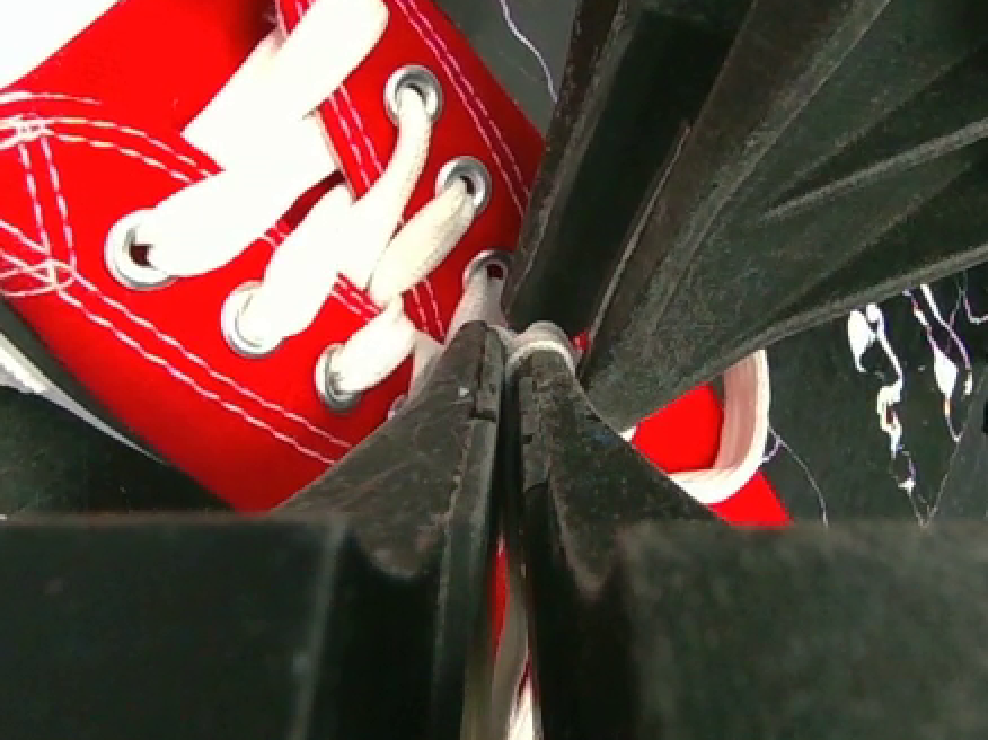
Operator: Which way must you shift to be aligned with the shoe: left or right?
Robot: Left.
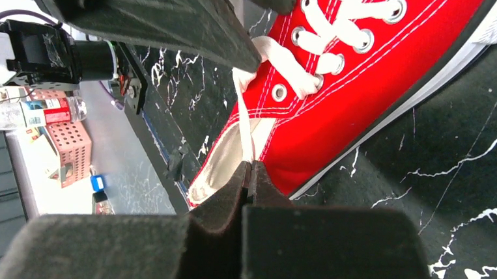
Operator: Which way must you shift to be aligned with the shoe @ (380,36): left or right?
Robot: Right.
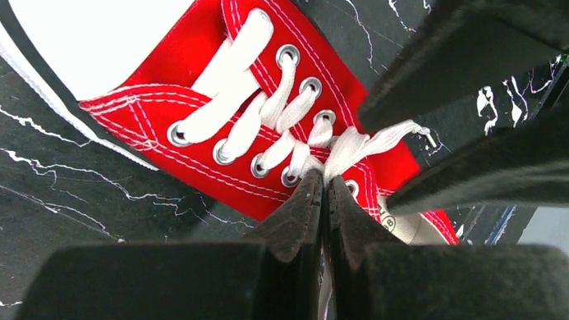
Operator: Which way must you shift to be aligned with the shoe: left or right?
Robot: Left.
